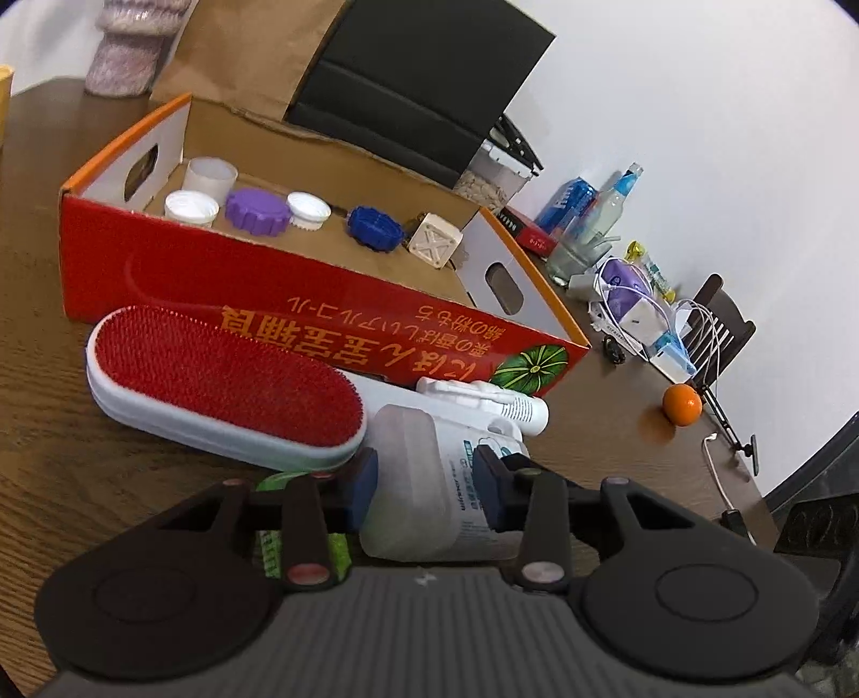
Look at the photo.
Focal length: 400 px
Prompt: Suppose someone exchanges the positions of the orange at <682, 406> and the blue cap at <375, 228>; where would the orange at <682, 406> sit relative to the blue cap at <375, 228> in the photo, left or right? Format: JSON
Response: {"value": "left"}

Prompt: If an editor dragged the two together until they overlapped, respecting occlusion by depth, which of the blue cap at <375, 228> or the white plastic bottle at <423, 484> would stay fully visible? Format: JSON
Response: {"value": "the white plastic bottle"}

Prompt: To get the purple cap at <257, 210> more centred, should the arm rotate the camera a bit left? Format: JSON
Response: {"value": "yes"}

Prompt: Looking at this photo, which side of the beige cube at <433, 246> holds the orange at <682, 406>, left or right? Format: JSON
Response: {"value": "right"}

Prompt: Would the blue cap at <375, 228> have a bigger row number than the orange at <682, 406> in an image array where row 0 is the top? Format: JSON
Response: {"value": "no"}

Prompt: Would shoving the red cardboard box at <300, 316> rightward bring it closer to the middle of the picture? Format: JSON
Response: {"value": "yes"}

